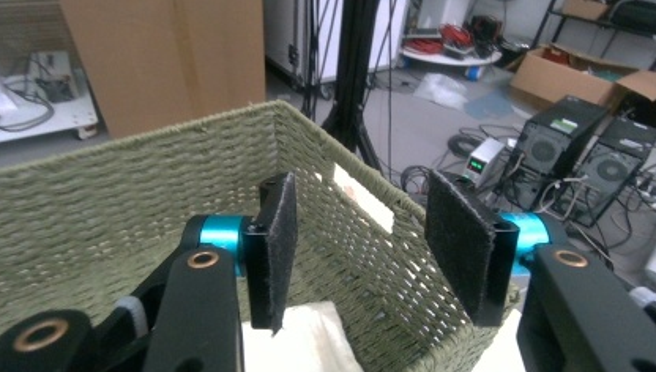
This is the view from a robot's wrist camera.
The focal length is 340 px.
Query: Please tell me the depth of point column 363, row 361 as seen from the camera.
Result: Maybe 26 cm.
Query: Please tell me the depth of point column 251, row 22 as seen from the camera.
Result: Maybe 157 cm.
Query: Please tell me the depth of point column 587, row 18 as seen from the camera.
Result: Maybe 215 cm.
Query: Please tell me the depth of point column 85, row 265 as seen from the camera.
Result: Maybe 30 cm.
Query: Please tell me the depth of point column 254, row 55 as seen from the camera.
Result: Maybe 167 cm.
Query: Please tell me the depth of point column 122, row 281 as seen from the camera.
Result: Maybe 30 cm.
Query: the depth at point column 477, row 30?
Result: That's 266 cm.
